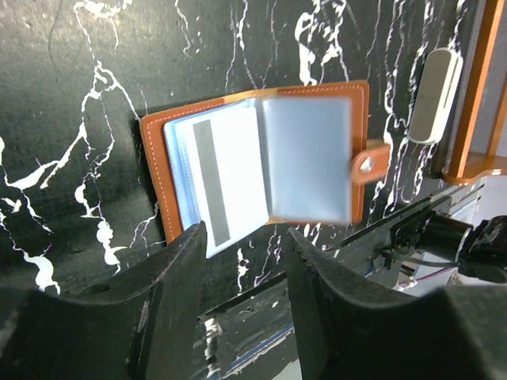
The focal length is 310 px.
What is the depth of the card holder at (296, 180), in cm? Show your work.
Physical size ≈ 9.9 cm
Opposite edges: (260, 90), (273, 222)
Size in pixels = √((273 − 260)² + (222 − 90)²) = 133 px
Depth = focal length × physical size ÷ size in pixels = 310 × 9.9 ÷ 133 = 23.1 cm
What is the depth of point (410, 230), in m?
0.455
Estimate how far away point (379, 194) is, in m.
0.373
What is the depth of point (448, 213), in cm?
55.5
